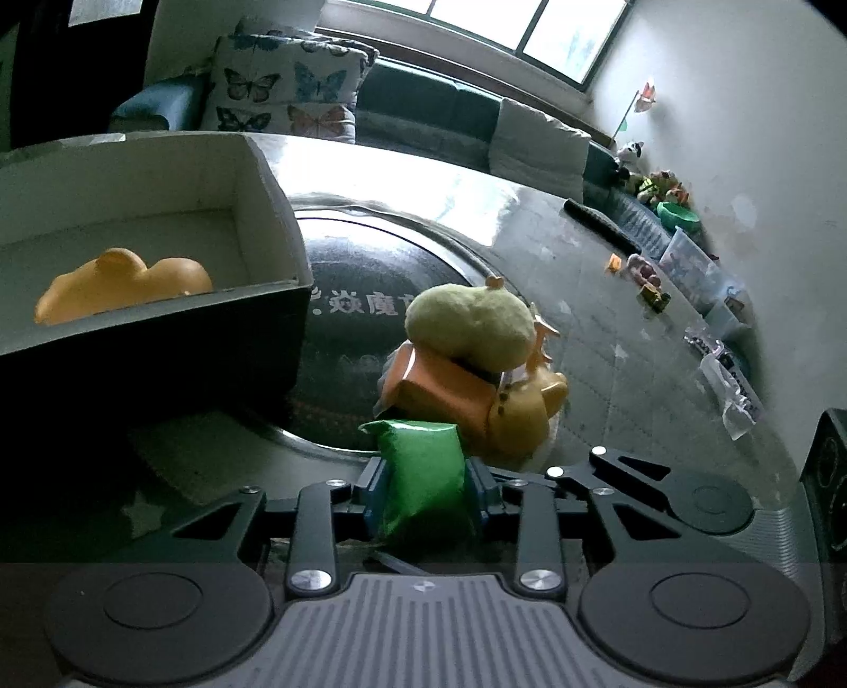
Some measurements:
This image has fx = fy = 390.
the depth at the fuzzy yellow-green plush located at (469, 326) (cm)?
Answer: It's roughly 22.7 cm from the lens.
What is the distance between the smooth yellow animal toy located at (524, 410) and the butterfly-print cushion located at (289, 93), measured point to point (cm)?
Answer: Roughly 150.0 cm.
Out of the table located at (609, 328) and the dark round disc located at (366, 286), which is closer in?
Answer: The dark round disc.
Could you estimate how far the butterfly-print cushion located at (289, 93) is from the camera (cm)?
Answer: Approximately 112.3 cm.
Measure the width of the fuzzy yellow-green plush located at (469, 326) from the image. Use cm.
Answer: roughly 7.5 cm
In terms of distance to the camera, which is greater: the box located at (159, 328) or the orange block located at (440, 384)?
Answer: The orange block is farther.
